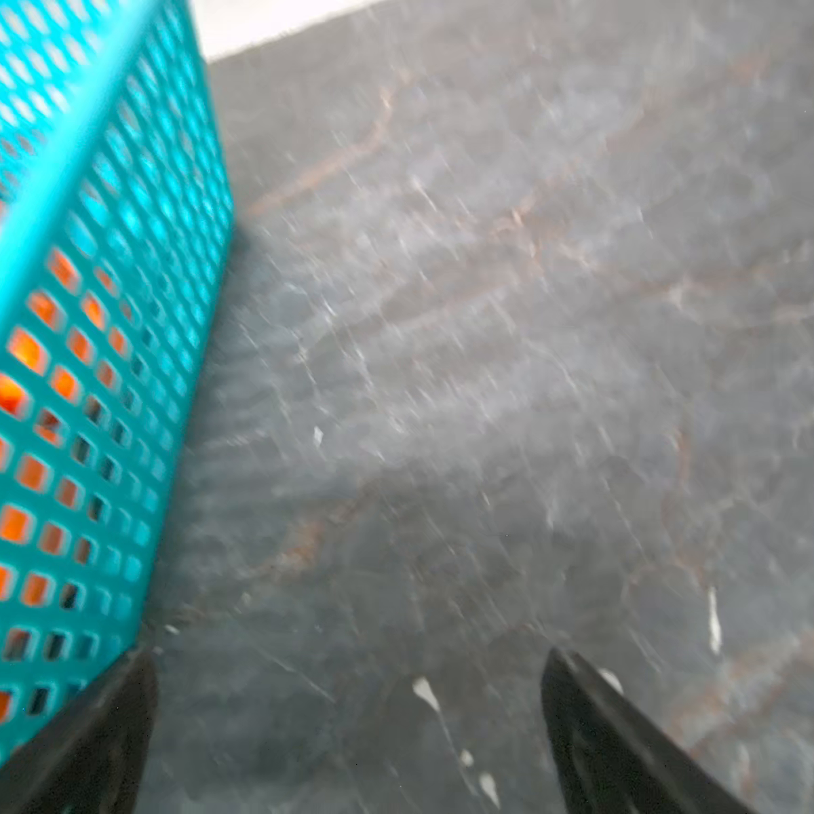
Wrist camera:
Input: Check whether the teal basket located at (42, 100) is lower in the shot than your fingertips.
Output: No
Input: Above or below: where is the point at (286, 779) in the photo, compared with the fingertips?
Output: Below
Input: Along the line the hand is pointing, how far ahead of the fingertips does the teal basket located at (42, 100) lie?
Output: 18.2cm
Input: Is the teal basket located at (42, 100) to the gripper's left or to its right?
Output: Left
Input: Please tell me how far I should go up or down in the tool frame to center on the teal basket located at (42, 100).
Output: Up: 11.2cm
